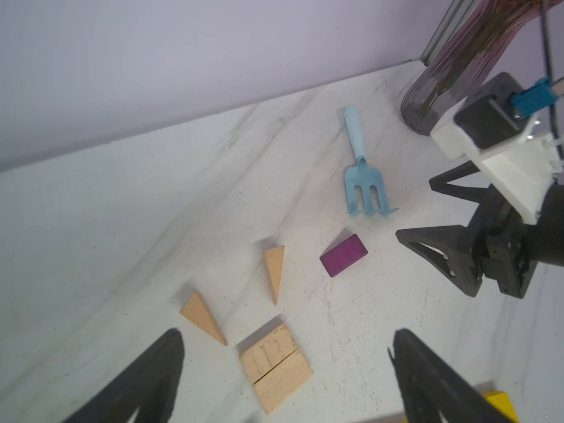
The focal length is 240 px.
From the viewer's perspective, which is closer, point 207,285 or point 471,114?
point 471,114

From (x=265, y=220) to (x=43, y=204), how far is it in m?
0.288

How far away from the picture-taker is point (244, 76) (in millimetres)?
417

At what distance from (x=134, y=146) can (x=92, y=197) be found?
0.091 m

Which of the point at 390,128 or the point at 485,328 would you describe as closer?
the point at 485,328

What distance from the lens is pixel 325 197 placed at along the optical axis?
14.42 inches

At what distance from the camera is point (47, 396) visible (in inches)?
9.56

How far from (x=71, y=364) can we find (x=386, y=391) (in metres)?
0.338

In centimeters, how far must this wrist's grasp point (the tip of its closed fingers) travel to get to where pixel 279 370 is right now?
19.2

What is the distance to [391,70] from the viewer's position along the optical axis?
515mm

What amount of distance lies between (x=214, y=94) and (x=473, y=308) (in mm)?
505

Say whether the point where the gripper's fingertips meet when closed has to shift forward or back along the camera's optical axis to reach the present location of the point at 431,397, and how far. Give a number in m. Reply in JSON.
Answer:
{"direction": "back", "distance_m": 0.025}

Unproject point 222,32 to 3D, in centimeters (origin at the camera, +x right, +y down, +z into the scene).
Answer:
(-8.6, -24.6, 34.9)

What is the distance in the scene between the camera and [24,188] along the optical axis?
0.328 meters

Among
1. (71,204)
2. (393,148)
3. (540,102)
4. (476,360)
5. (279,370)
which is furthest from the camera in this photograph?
(393,148)

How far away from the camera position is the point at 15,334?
0.262 metres

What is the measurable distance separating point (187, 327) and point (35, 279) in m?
0.184

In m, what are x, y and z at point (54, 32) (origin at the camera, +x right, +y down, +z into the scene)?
(-0.257, -0.190, 0.276)

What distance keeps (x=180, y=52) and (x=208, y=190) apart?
191 mm

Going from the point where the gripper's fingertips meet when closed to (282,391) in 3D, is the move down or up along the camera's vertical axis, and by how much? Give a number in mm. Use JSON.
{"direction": "down", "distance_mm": 124}

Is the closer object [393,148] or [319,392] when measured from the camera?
[319,392]

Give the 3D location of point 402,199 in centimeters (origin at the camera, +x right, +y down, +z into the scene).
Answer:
(19.5, -1.9, 37.8)

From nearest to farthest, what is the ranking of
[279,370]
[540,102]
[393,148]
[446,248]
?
[540,102], [446,248], [279,370], [393,148]

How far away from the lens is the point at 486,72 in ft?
1.140

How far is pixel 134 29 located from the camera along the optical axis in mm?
304

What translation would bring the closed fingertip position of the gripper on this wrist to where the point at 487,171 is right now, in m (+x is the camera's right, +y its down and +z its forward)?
(0.146, -0.076, 0.072)

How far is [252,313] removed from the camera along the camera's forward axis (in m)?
0.288
